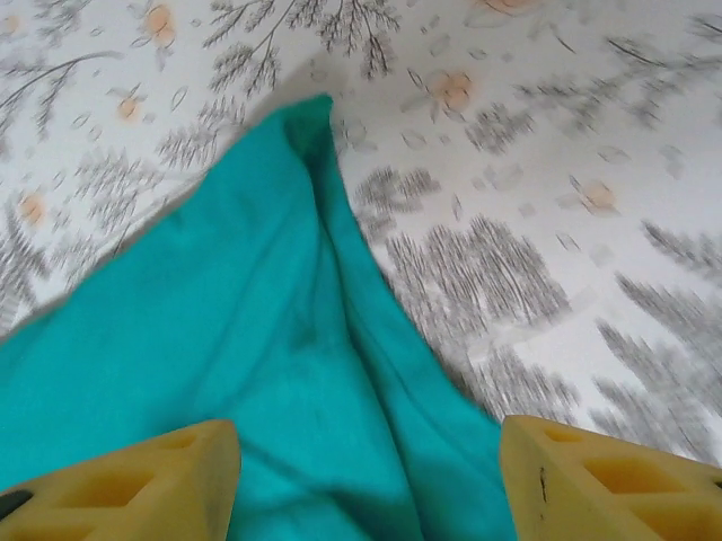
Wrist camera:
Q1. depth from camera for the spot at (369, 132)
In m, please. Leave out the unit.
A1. 0.177

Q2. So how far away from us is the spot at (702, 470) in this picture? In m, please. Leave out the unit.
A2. 0.066

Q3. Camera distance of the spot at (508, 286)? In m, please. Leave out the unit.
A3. 0.165

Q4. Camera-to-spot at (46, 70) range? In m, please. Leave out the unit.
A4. 0.221

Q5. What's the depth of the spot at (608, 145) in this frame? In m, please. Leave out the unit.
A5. 0.154

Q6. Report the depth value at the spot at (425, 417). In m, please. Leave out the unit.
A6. 0.172

